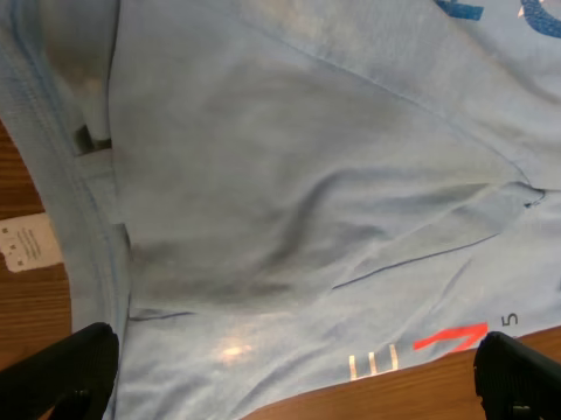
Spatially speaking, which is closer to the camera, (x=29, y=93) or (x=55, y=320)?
(x=29, y=93)

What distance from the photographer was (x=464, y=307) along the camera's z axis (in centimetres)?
24.8

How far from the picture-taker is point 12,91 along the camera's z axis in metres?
0.146

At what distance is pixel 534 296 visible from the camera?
10.08 inches

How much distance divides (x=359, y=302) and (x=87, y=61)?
184 millimetres

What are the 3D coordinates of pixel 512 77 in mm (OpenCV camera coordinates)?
(109, -62, 172)

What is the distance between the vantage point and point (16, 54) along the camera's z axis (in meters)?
0.141

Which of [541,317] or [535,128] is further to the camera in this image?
[541,317]

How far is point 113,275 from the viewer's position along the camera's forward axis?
0.613 feet

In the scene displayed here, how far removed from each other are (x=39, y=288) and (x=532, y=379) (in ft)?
0.661

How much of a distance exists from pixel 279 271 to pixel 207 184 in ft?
0.198

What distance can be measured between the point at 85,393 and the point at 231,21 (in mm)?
132

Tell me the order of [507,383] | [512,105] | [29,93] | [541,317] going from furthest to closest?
[541,317] → [512,105] → [29,93] → [507,383]

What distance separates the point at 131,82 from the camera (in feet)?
0.495

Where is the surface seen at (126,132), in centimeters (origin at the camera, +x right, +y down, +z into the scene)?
(-6.3, -3.2, 16.0)

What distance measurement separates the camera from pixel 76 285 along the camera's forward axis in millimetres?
188

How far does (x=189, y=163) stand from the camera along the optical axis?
17.1cm

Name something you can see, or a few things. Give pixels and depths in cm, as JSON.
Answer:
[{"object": "small white tag", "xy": [28, 243], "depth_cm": 17.5}]
